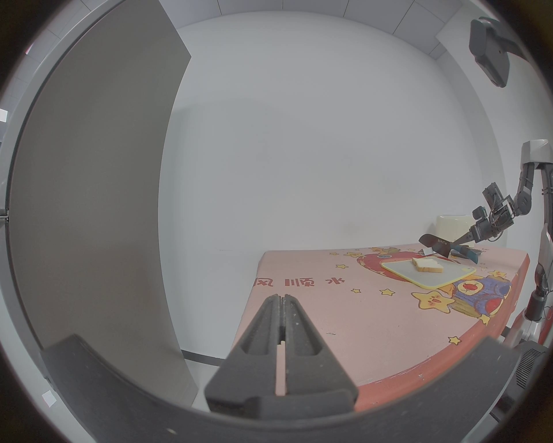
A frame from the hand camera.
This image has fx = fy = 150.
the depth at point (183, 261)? 64.8 cm
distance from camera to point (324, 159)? 64.1 cm
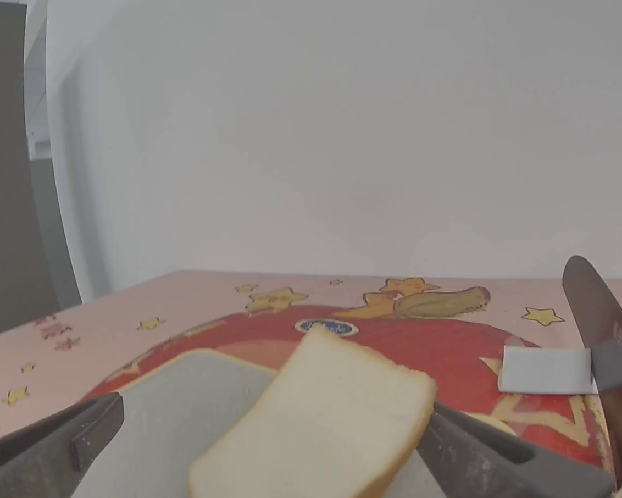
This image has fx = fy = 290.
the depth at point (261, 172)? 47.3 cm
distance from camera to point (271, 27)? 40.0 cm
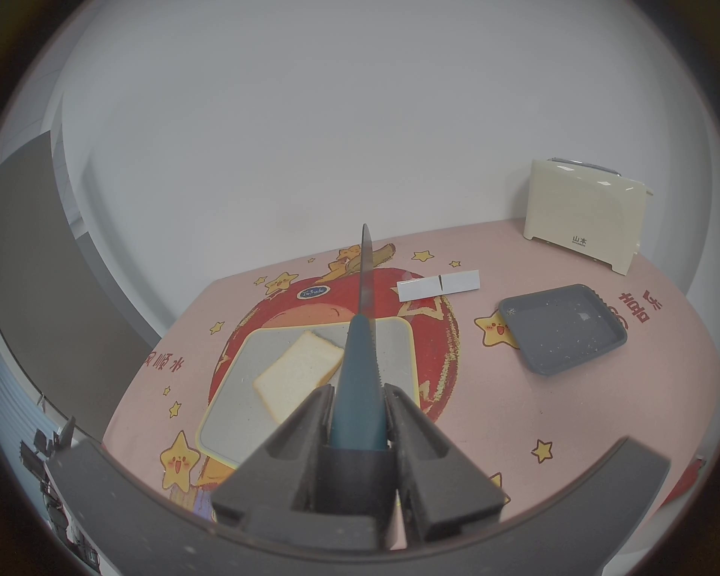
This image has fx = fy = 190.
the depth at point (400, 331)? 22.6 cm
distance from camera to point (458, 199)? 38.5 cm
